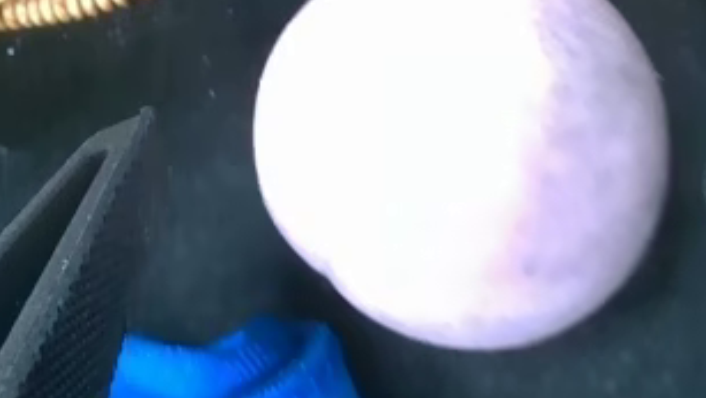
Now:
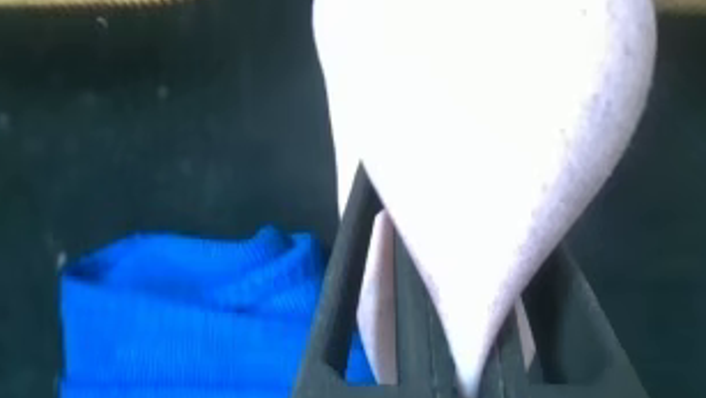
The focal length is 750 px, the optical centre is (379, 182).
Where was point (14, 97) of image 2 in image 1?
out of view
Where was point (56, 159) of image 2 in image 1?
out of view
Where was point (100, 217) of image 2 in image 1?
hidden
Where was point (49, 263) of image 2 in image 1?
out of view
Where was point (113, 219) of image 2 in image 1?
hidden
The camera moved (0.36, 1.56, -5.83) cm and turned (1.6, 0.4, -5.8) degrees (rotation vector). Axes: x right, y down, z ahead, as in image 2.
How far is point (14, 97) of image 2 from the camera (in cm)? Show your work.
Match in image 1: out of view, so can't triangulate
Depth ≈ 22.5 cm
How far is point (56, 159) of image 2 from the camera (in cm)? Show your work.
Match in image 1: out of view, so can't triangulate
Depth ≈ 22.4 cm
